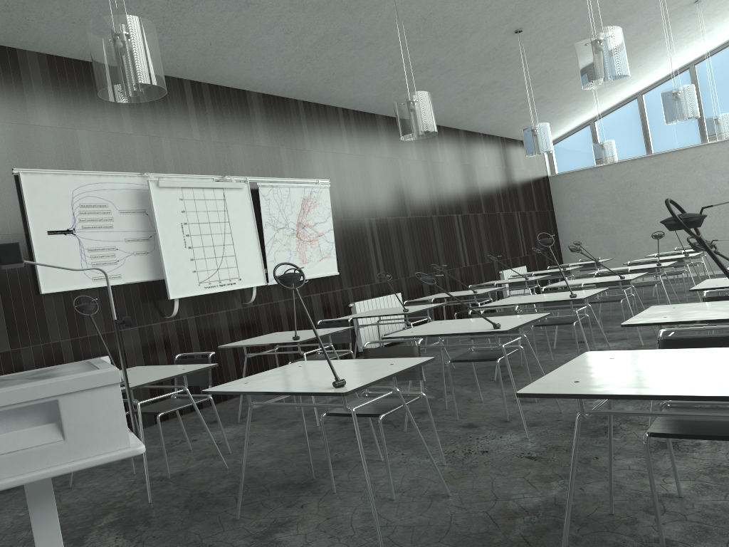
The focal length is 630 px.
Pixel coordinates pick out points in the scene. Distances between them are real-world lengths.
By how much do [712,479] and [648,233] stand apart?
11.2m

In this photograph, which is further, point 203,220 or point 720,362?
point 203,220

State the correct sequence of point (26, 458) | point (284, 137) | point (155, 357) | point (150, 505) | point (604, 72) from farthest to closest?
point (284, 137)
point (155, 357)
point (604, 72)
point (150, 505)
point (26, 458)

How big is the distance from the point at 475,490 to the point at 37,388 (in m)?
2.02

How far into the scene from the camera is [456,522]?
270cm

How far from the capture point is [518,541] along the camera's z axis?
245cm

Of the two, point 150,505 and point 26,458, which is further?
point 150,505

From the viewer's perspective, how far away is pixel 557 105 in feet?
38.7

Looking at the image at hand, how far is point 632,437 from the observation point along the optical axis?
3.44 m

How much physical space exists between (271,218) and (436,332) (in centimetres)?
342

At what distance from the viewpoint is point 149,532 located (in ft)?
10.2

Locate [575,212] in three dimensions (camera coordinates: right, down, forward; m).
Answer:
(4.61, -1.33, 13.78)

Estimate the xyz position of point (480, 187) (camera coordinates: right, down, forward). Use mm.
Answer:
(2088, -1539, 11324)

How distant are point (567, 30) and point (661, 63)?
4027 millimetres

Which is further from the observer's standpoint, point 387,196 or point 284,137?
point 387,196

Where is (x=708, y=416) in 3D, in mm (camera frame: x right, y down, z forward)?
(1016, 421, 1864)

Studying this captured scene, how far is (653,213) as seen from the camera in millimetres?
12828

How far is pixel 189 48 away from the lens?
5.98 m

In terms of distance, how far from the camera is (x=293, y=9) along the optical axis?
603 cm

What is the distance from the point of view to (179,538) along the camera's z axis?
9.76ft

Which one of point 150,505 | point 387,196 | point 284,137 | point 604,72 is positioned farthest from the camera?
point 387,196

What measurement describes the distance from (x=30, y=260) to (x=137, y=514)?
250 cm

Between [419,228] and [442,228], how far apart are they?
2.24 ft
